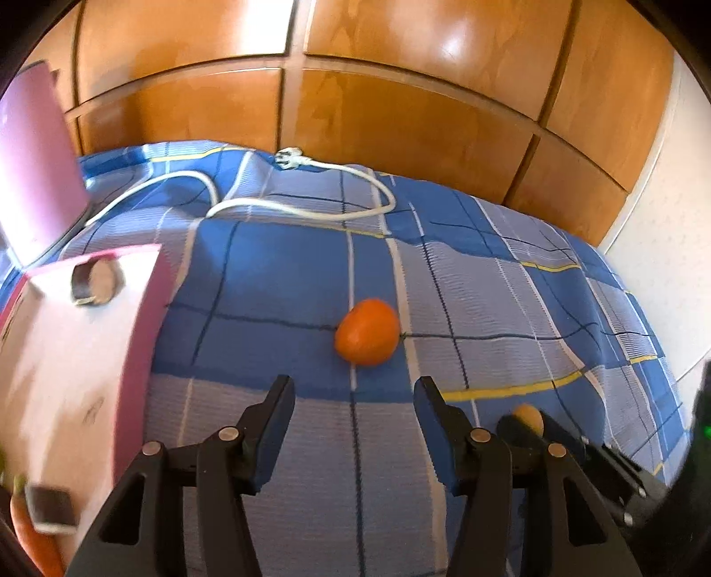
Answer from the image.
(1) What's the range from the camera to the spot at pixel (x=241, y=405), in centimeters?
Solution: The depth of the spot at pixel (x=241, y=405) is 13.1 centimeters.
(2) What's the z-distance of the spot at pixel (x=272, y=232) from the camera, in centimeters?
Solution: From the lens, the spot at pixel (x=272, y=232) is about 20.6 centimeters away.
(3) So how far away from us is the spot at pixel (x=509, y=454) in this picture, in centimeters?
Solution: Along the camera's viewing axis, the spot at pixel (x=509, y=454) is 6.3 centimeters out.
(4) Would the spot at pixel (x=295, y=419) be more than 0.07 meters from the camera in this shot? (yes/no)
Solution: yes
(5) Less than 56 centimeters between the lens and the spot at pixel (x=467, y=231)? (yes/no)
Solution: yes
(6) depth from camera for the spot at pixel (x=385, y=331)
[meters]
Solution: The camera sees the spot at pixel (x=385, y=331) at a depth of 0.147 meters.
